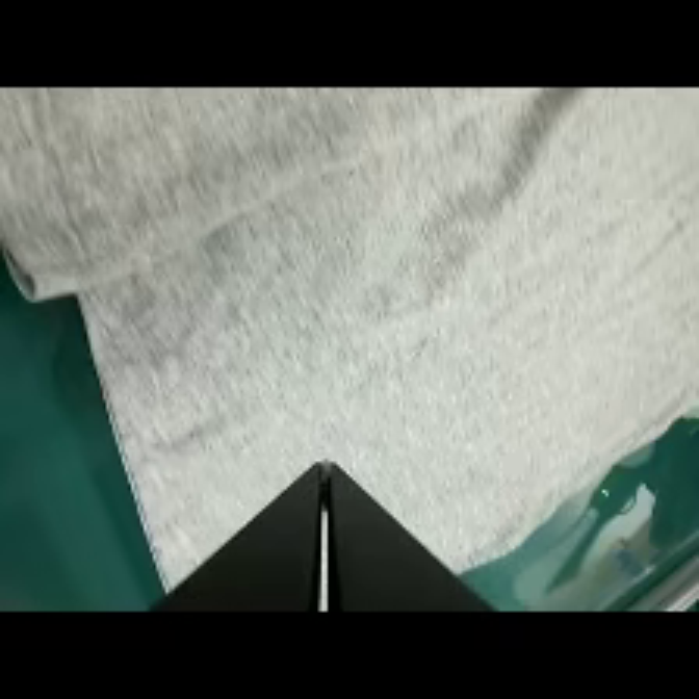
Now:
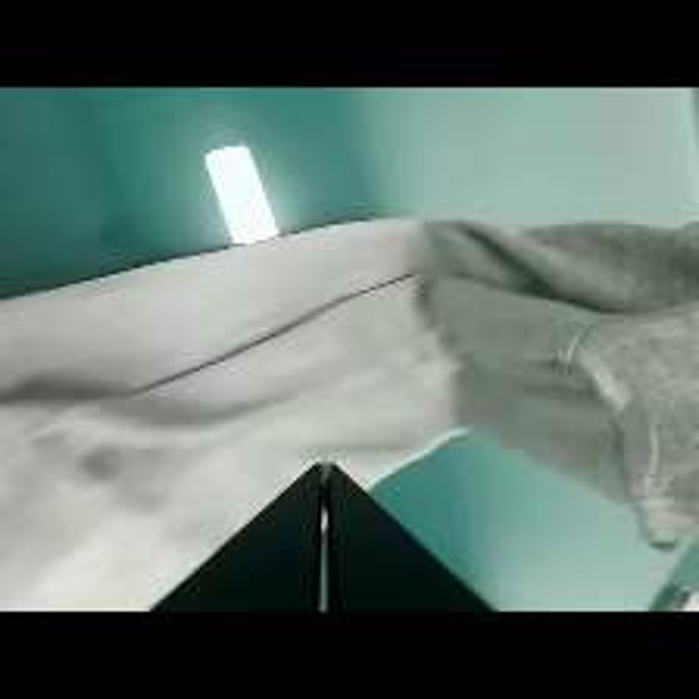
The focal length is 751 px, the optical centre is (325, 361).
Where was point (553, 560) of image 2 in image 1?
out of view
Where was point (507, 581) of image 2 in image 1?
out of view
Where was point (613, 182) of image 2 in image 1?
out of view
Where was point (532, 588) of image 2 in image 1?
out of view
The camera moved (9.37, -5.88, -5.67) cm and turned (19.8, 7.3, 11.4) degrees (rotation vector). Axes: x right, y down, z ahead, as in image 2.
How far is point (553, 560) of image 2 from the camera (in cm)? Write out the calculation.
In image 1: out of view, so can't triangulate
Estimated depth ≈ 56.4 cm
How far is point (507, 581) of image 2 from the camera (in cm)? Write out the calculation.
In image 1: out of view, so can't triangulate
Estimated depth ≈ 52.4 cm
